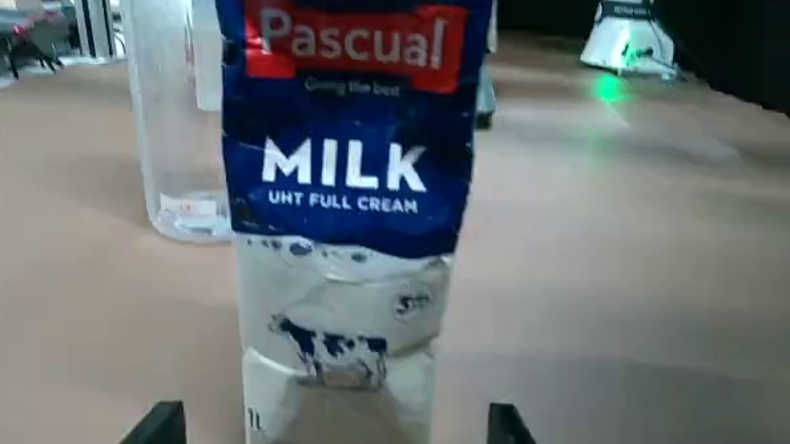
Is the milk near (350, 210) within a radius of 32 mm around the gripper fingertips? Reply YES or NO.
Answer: NO.
